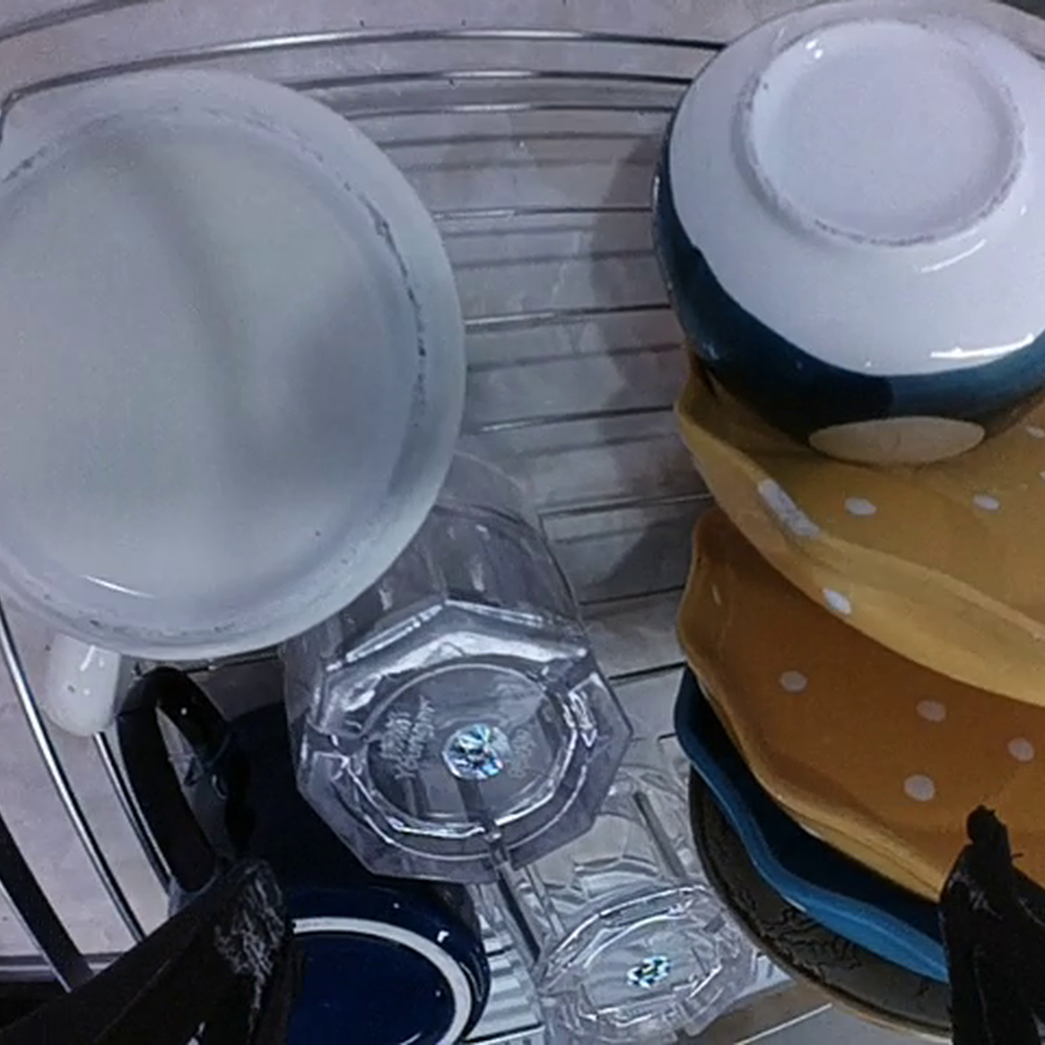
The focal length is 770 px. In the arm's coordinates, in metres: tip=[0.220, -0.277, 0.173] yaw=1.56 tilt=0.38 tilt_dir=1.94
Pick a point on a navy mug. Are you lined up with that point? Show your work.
Navy mug: at (373, 991)
Where the gripper would land: (506, 702)
Offset right in the image ≈ -0.040 m
Offset up in the image ≈ -0.076 m
Image right, in the arm's axes = (cos(yaw), sin(yaw)) = (cos(1.56), sin(1.56)) = (0.011, 1.000)
Image up, in the arm's axes = (-sin(yaw), cos(yaw)) = (-1.000, 0.011)
Move = offset right × image right + offset up × image up = -0.040 × (0.011, 1.000) + (-0.076) × (-1.000, 0.011) = (0.076, -0.041) m
Goal = tip + move = (0.220, -0.277) + (0.076, -0.041) = (0.296, -0.318) m
Distance to move = √(0.076² + (-0.041)²) = 0.086 m
Lined up (within 0.02 m)? 0.086 ≥ 0.02, so no
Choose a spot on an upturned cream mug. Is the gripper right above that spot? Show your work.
Upturned cream mug: at (177, 360)
Where the gripper would land: (506, 702)
Offset right in the image ≈ -0.049 m
Offset up in the image ≈ 0.070 m
Image right, in the arm's axes = (cos(yaw), sin(yaw)) = (cos(1.56), sin(1.56)) = (0.011, 1.000)
Image up, in the arm's axes = (-sin(yaw), cos(yaw)) = (-1.000, 0.011)
Move = offset right × image right + offset up × image up = -0.049 × (0.011, 1.000) + 0.070 × (-1.000, 0.011) = (-0.071, -0.048) m
Goal = tip + move = (0.220, -0.277) + (-0.071, -0.048) = (0.149, -0.325) m
Distance to move = √((-0.071)² + (-0.048)²) = 0.086 m
Lined up (within 0.02 m)? 0.086 ≥ 0.02, so no
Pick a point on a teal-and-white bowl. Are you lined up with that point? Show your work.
Teal-and-white bowl: at (884, 218)
Where the gripper would land: (506, 702)
Offset right in the image ≈ 0.071 m
Offset up in the image ≈ 0.090 m
Image right, in the arm's axes = (cos(yaw), sin(yaw)) = (cos(1.56), sin(1.56)) = (0.011, 1.000)
Image up, in the arm's axes = (-sin(yaw), cos(yaw)) = (-1.000, 0.011)
Move = offset right × image right + offset up × image up = 0.071 × (0.011, 1.000) + 0.090 × (-1.000, 0.011) = (-0.089, 0.072) m
Goal = tip + move = (0.220, -0.277) + (-0.089, 0.072) = (0.131, -0.205) m
Distance to move = √((-0.089)² + 0.072²) = 0.114 m
Lined up (within 0.02 m)? 0.114 ≥ 0.02, so no
